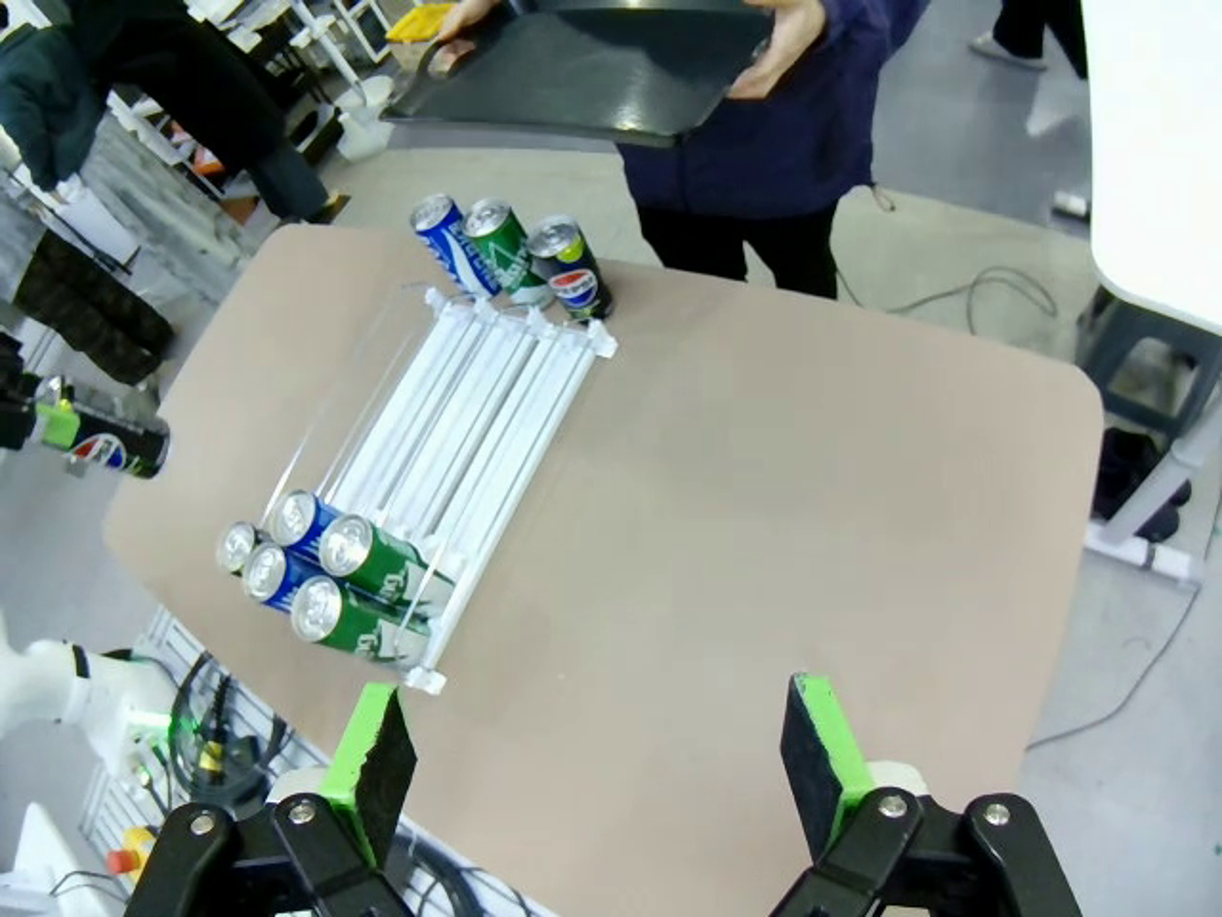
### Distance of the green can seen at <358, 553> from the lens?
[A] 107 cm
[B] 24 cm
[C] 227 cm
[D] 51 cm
D

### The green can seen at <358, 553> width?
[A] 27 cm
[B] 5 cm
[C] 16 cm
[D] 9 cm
B

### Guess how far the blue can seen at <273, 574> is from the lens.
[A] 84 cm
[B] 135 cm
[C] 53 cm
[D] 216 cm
C

